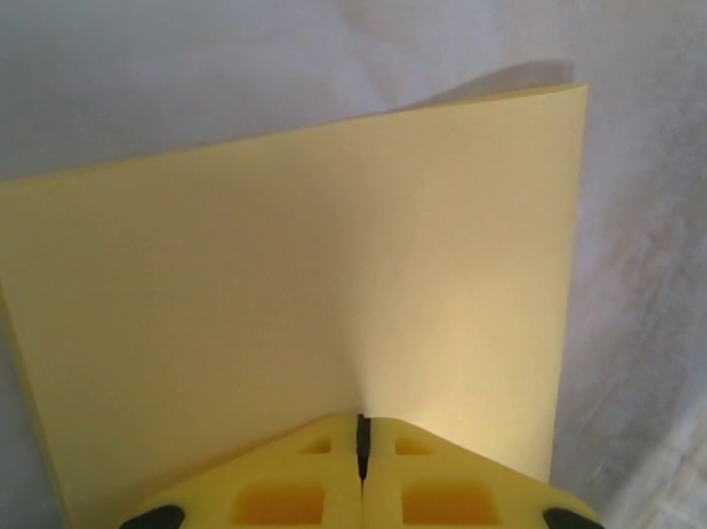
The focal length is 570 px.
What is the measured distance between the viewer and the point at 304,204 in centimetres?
7.6

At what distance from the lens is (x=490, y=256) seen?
0.341 ft

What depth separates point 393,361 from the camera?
0.096 metres

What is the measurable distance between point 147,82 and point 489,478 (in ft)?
0.200

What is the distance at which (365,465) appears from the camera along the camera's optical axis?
75 mm

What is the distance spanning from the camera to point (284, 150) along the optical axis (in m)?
0.072

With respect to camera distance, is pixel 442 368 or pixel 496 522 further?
pixel 442 368

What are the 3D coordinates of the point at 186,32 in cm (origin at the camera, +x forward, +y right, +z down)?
(6.1, -1.8, -2.5)

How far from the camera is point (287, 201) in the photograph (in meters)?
0.074

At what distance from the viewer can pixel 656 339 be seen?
170 millimetres

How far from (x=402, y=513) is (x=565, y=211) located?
0.073 m

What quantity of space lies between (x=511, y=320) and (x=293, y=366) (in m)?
0.051

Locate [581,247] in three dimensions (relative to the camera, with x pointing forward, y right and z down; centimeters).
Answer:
(12.7, 5.1, -0.4)

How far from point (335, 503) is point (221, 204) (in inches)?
1.46

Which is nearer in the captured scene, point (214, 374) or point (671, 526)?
point (214, 374)

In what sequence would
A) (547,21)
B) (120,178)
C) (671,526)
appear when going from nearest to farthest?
(120,178)
(547,21)
(671,526)

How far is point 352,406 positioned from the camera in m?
0.093

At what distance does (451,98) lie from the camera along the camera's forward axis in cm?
8.8

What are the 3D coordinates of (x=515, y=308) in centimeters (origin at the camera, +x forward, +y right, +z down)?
(11.4, 3.2, 0.9)

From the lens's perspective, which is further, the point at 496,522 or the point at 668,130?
the point at 668,130

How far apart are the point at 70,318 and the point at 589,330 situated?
0.389ft

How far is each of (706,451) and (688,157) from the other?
15.1cm

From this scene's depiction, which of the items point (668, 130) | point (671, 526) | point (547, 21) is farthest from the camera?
point (671, 526)
